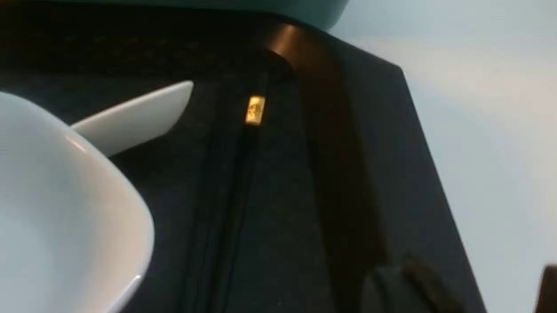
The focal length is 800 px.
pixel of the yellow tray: no yellow tray visible
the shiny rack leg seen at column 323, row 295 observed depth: not visible
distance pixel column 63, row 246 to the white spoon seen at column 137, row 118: 6.8 centimetres
